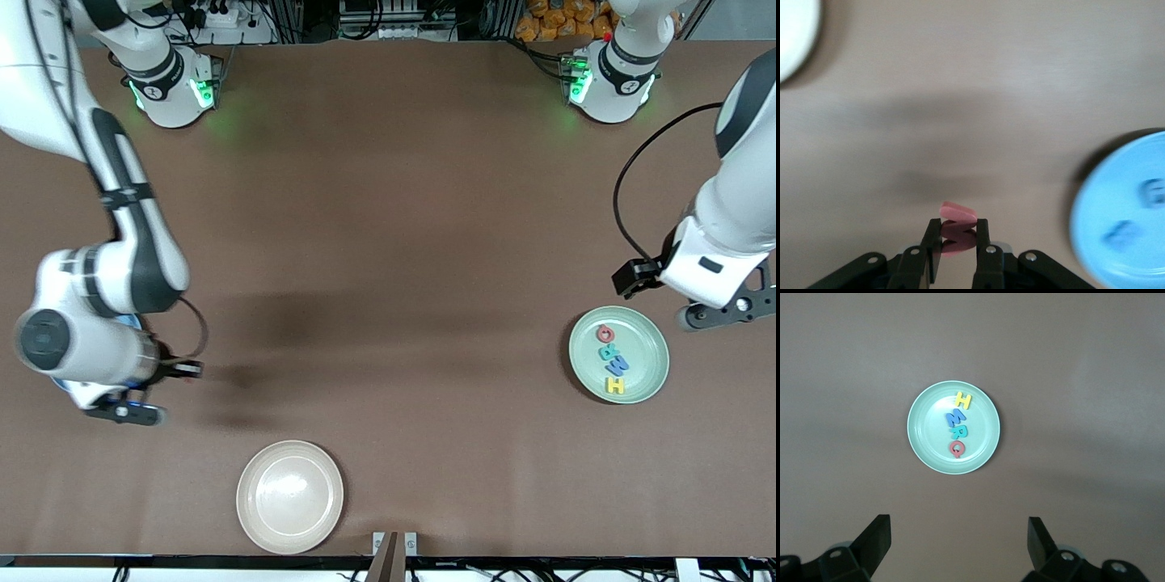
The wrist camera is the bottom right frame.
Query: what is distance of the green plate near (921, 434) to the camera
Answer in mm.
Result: 518 mm
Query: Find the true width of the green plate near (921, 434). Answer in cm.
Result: 19.9 cm
